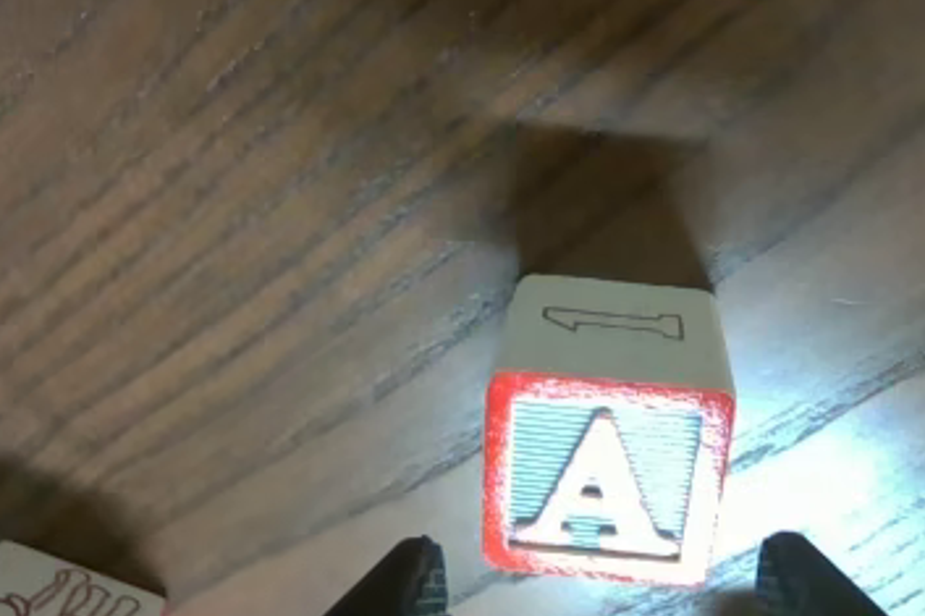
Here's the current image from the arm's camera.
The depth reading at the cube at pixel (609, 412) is 101 mm.
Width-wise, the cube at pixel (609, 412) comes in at 29 mm.
